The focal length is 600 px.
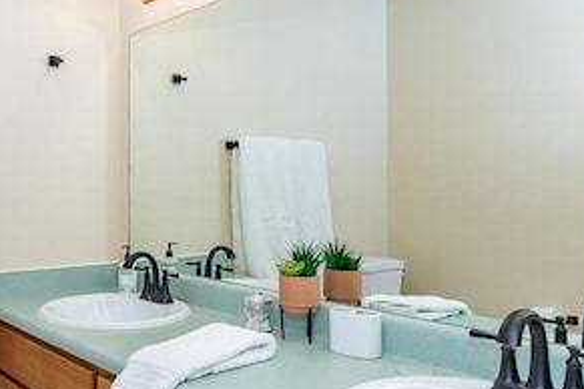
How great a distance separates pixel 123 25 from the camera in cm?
231

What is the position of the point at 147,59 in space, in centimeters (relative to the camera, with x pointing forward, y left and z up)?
(222, 55, 52)

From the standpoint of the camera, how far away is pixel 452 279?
1458mm

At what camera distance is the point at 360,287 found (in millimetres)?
1599

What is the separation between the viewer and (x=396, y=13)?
1.55 metres

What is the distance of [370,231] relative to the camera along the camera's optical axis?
5.28ft

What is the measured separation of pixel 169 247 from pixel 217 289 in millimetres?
357

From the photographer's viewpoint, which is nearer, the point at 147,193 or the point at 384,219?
the point at 384,219

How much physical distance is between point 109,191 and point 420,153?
1272 mm

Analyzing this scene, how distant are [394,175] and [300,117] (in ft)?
1.13

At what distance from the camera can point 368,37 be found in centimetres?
162

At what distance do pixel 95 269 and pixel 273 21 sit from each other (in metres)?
1.12

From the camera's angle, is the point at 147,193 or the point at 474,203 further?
the point at 147,193

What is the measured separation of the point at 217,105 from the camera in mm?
2018

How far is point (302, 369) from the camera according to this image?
1.29 m

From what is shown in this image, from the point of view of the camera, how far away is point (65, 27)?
2134 mm

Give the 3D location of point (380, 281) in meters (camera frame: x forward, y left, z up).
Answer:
(1.58, -0.20, -0.22)

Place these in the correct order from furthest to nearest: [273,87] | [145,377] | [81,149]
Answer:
[81,149]
[273,87]
[145,377]

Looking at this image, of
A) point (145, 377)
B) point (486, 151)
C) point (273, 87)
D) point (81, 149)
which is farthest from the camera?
point (81, 149)

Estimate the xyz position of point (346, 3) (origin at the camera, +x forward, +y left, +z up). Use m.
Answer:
(1.66, -0.13, 0.51)

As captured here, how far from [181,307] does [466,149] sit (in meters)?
0.93

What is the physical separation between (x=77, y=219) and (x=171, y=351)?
113 centimetres

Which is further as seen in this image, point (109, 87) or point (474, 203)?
point (109, 87)
